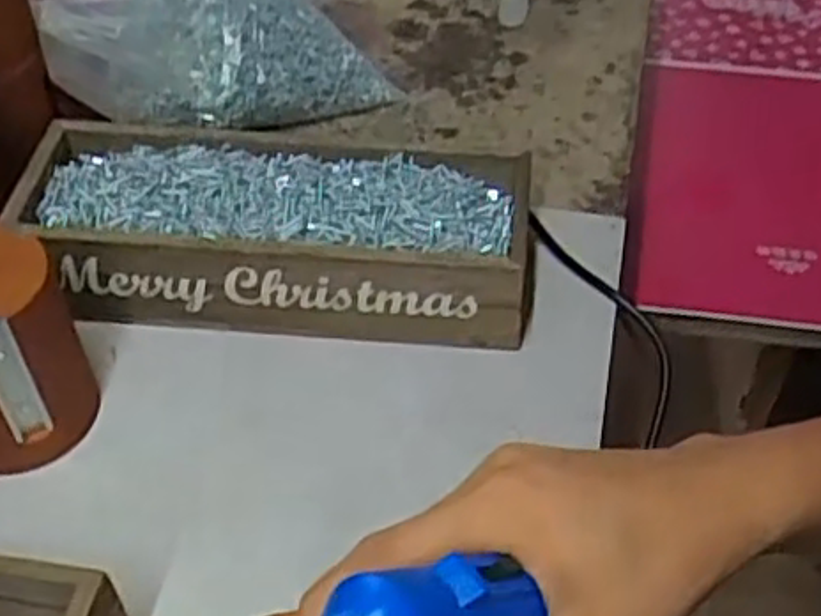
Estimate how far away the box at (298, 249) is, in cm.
59.1
